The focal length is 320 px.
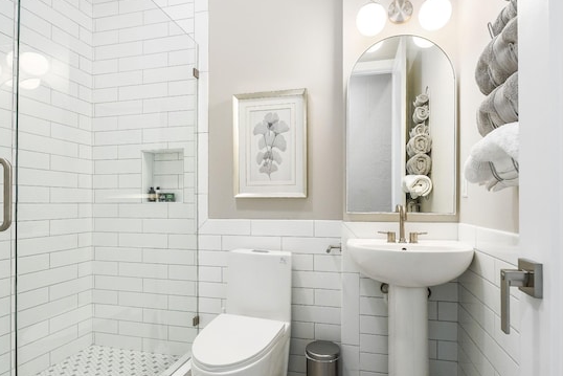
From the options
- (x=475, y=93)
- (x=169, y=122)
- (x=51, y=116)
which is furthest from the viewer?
(x=169, y=122)

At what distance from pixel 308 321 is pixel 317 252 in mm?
413

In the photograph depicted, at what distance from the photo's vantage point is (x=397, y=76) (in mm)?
1728

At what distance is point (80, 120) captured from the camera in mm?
1789

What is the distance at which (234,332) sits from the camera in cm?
148

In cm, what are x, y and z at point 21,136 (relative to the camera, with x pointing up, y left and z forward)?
(22, 112, 140)

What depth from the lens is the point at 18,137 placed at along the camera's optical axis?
1319 millimetres

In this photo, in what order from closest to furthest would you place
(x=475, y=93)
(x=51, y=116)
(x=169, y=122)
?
(x=475, y=93)
(x=51, y=116)
(x=169, y=122)

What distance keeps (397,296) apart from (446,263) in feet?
0.97

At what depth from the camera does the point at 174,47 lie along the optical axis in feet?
6.69

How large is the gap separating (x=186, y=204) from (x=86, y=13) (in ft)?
4.16

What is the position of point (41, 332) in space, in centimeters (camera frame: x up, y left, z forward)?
(-70, 115, 152)

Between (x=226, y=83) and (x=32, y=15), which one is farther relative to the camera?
(x=226, y=83)

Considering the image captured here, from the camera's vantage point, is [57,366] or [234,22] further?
[234,22]

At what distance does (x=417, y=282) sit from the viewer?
1.33 metres

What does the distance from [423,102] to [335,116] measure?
477 millimetres

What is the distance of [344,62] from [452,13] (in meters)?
0.59

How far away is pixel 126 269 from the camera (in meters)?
1.81

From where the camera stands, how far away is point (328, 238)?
6.14ft

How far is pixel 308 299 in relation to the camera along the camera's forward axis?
73.7 inches

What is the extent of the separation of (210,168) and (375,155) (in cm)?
104

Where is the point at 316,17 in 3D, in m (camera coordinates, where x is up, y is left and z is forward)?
(1.01, -0.21, 1.91)
